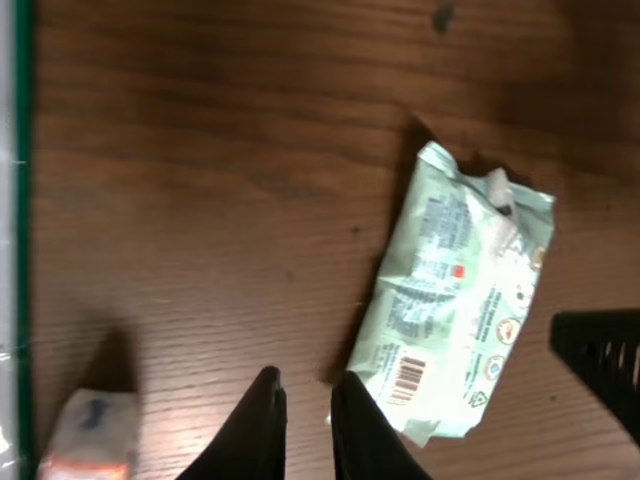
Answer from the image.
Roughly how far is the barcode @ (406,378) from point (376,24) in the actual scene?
162 millimeters.
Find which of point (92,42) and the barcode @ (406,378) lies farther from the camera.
The barcode @ (406,378).
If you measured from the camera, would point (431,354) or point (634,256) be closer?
Point (431,354).
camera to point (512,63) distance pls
224 millimeters.
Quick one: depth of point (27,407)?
169 millimeters.
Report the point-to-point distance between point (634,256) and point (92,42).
305 millimeters.
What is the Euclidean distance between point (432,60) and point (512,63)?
47 millimeters.
